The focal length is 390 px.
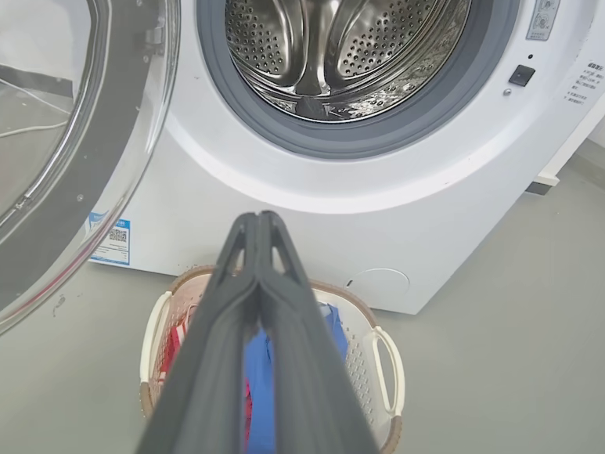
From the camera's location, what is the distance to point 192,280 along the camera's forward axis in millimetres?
528

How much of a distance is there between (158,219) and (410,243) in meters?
0.387

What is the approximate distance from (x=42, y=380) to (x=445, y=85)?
26.01 inches

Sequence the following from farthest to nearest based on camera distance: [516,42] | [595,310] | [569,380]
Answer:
[595,310] → [569,380] → [516,42]

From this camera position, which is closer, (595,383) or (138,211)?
(138,211)

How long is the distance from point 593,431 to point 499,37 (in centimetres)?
72.0

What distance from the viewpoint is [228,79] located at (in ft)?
1.438

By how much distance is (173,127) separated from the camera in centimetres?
46.4

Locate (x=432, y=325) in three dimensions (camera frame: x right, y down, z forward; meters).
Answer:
(0.255, 0.194, 0.793)

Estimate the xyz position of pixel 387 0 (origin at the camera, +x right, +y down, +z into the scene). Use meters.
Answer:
(0.166, -0.443, 0.728)

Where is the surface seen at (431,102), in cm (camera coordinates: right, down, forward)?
(16.1, -15.6, 48.0)

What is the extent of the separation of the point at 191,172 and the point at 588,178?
1.668 m

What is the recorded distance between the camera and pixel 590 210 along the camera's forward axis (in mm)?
1364

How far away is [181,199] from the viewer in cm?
53.6

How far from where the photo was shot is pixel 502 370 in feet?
2.509

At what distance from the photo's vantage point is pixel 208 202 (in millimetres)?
541

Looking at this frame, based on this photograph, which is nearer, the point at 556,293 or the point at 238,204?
the point at 238,204

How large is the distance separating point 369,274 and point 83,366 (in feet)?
1.506

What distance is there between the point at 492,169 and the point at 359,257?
0.233 meters

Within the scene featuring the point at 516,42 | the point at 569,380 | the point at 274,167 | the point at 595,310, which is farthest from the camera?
the point at 595,310

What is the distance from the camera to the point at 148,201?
538 millimetres

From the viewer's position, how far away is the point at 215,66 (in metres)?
0.427

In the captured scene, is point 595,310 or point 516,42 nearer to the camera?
point 516,42
